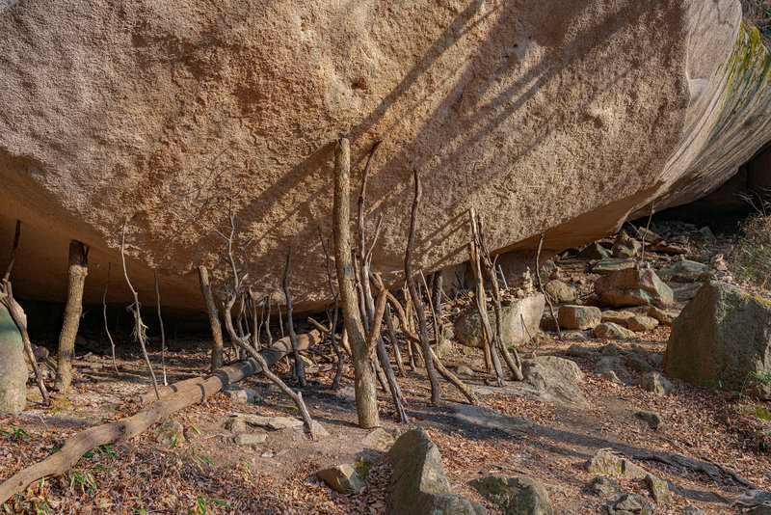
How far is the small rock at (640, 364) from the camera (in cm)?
657.4
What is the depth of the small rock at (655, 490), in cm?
366.0
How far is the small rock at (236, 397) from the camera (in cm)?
469.1
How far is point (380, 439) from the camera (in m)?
3.994
